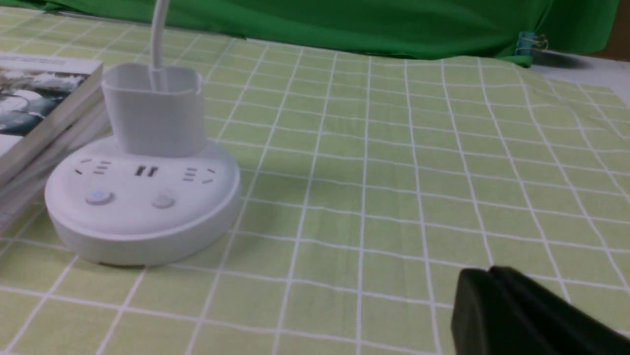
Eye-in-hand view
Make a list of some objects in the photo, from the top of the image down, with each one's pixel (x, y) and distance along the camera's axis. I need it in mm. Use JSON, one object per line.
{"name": "green cloth", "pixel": [429, 29], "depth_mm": 598}
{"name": "green checkered tablecloth", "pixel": [370, 183], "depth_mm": 394}
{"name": "white desk lamp", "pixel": [155, 191], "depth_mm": 315}

